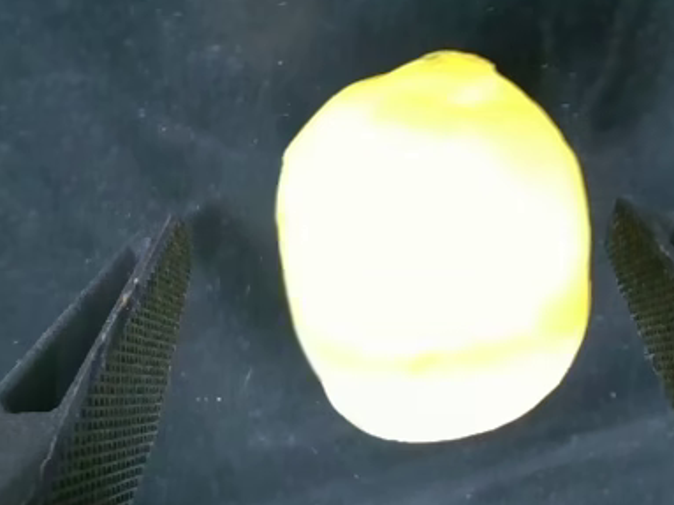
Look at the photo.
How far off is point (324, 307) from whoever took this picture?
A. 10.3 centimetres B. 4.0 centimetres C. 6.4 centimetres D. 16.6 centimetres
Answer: A
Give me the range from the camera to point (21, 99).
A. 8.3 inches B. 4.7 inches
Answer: B
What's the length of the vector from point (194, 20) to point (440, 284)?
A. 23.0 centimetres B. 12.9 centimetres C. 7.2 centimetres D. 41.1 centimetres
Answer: C
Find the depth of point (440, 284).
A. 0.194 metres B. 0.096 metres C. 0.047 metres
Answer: B
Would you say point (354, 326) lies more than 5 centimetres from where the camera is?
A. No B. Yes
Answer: B
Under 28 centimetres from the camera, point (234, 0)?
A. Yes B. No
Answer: A
